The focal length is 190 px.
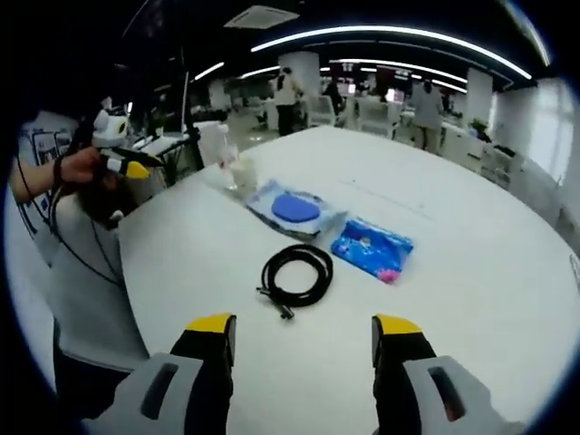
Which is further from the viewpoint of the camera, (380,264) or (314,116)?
(314,116)

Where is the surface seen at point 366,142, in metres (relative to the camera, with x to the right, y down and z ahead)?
(0.314, -0.386, 0.789)

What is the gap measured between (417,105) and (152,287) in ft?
9.769

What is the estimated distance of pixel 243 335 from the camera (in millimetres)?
216

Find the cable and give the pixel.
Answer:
(296,272)

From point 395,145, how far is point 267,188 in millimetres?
703

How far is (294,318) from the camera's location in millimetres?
235

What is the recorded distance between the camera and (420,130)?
2.089 m

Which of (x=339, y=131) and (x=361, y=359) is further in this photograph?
(x=339, y=131)

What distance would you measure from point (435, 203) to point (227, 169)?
0.560 metres

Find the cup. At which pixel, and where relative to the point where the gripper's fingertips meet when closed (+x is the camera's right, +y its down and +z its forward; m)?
(243,172), offset (-0.136, -0.177, 0.283)

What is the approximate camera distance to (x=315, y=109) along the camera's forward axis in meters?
2.481

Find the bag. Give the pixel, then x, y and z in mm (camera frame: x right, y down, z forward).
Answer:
(294, 210), at (-7, -32, 390)

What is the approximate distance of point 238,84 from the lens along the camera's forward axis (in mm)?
3716

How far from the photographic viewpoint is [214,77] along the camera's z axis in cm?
341.2

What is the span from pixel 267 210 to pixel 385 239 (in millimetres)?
243

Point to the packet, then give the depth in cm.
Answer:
(372, 247), 30.7 cm

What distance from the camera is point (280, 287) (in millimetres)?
264

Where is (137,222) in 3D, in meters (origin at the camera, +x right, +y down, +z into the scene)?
(-0.483, -0.011, 0.426)

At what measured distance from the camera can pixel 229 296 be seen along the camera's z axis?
261 mm

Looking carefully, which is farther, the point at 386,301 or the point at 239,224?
the point at 239,224
